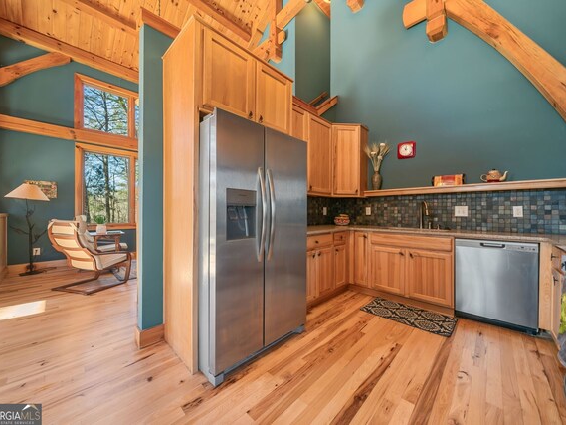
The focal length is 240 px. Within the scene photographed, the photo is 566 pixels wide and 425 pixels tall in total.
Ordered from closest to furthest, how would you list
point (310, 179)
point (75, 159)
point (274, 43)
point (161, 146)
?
point (161, 146) < point (310, 179) < point (274, 43) < point (75, 159)

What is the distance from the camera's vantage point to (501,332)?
204cm

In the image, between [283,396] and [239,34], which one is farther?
[239,34]

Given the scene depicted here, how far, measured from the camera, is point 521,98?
2.41 metres

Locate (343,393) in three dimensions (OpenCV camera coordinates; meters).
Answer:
(0.38, 1.12, 1.45)

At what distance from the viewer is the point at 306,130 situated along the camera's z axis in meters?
3.05

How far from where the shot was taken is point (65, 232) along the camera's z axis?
344 centimetres

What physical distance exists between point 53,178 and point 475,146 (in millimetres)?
6841

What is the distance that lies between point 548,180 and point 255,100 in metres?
2.89

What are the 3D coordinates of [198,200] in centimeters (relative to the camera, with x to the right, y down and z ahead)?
(-58, -8, 168)

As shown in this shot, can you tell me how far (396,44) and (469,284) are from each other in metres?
3.41

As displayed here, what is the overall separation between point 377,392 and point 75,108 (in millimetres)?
6608

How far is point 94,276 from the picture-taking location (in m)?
4.09

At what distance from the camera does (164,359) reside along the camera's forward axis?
184 centimetres

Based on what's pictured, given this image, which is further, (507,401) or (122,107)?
(122,107)

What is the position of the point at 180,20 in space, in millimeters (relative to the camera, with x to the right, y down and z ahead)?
(-1511, -2874, 3638)

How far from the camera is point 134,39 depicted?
4.69 m

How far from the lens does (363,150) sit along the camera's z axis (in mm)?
3531

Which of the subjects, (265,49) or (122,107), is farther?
(122,107)

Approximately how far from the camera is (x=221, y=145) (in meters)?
1.56

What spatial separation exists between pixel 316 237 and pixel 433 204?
1.65 meters

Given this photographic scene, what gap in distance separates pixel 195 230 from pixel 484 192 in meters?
3.10

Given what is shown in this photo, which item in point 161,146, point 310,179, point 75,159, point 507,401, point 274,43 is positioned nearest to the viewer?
point 507,401
